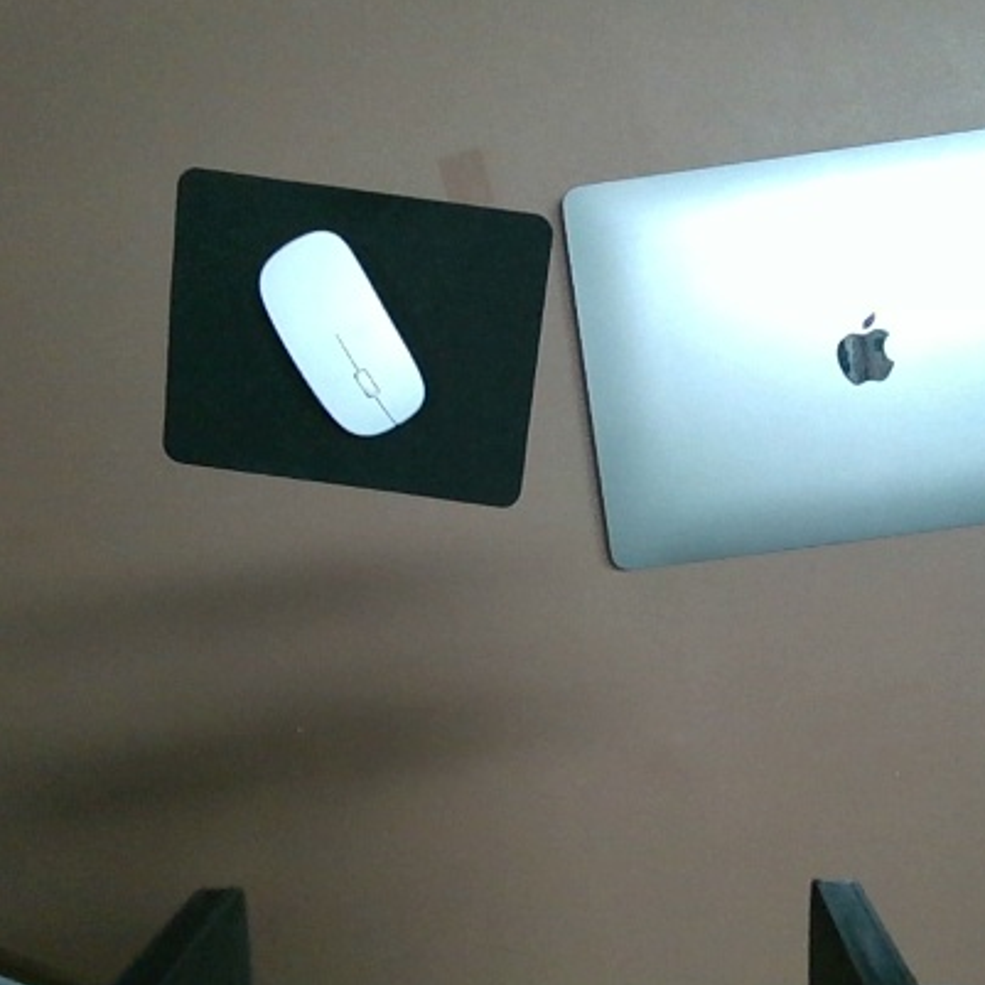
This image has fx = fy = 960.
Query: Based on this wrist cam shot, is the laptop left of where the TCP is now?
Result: no
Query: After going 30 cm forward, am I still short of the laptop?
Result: yes
